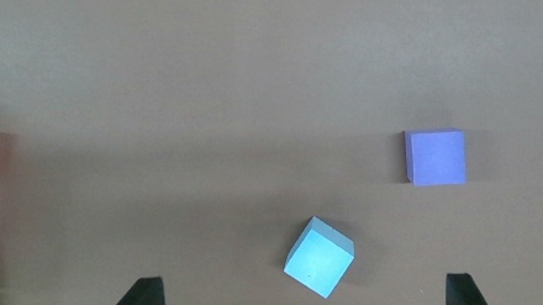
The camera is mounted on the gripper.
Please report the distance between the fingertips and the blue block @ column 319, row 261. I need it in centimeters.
39.8
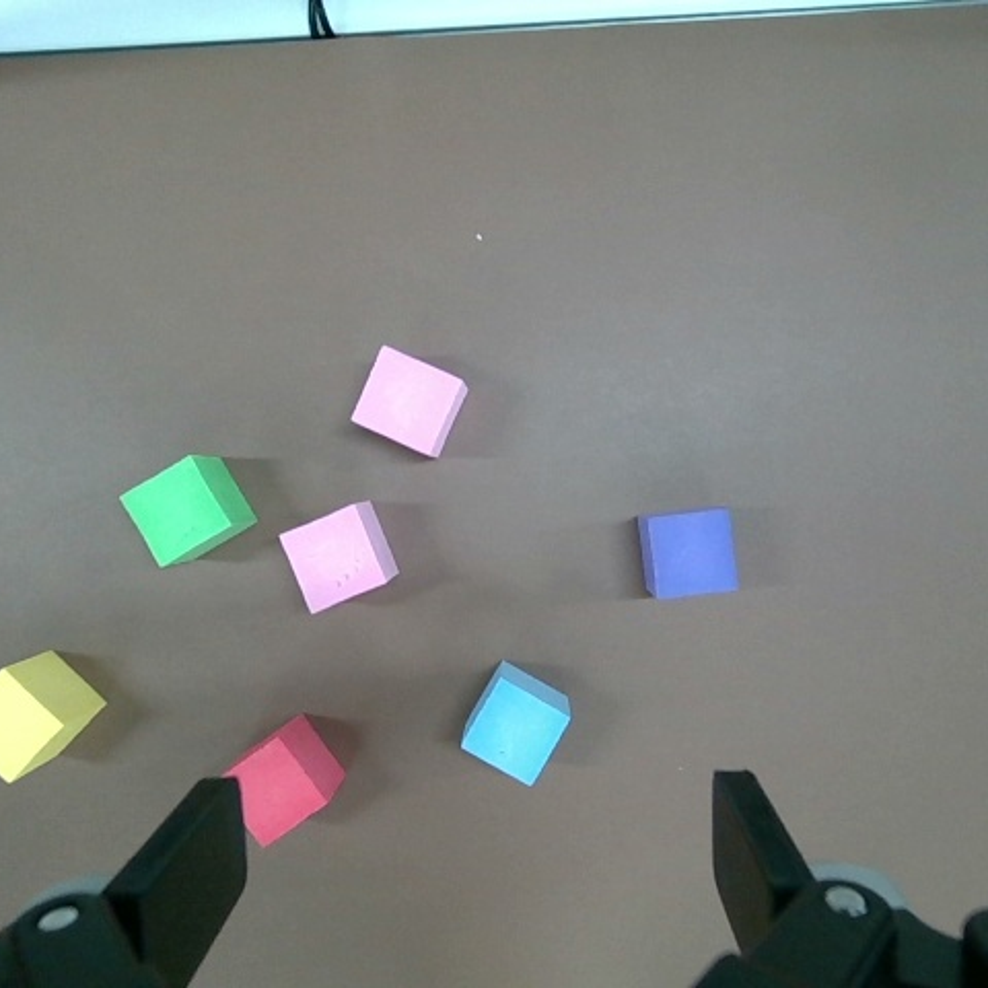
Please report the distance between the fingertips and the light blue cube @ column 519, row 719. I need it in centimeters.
42.6
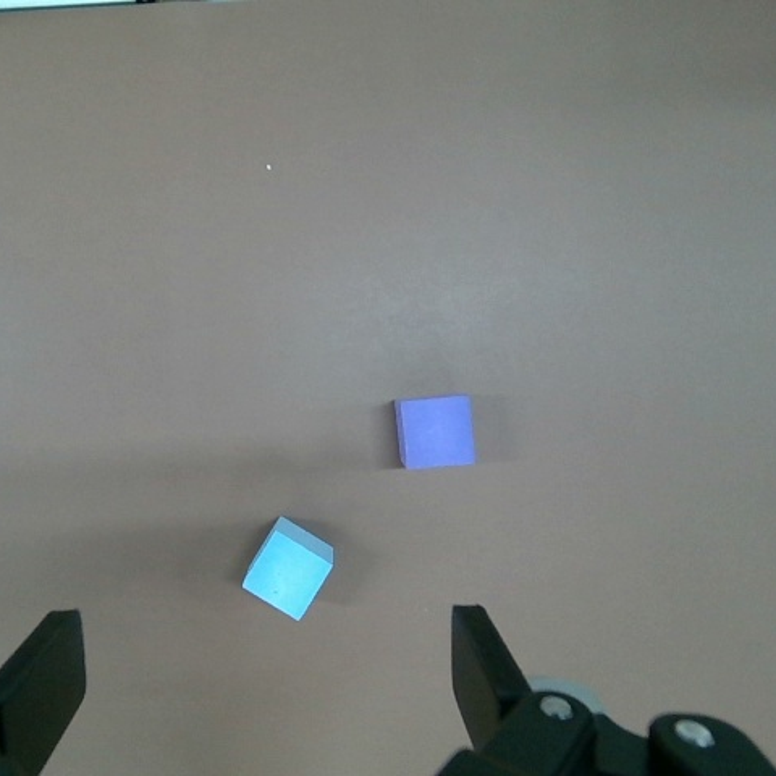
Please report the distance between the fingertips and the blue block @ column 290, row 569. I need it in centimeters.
39.7
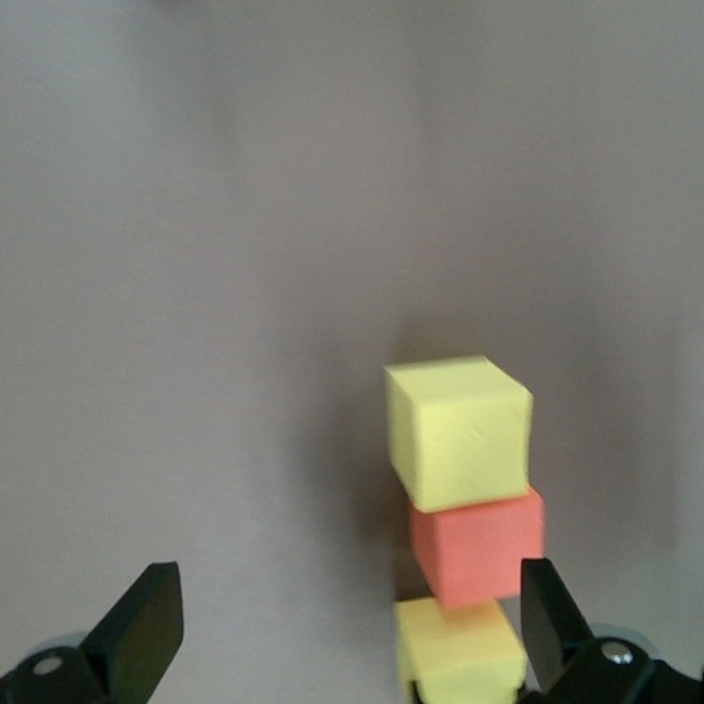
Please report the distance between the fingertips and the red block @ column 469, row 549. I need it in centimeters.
14.9
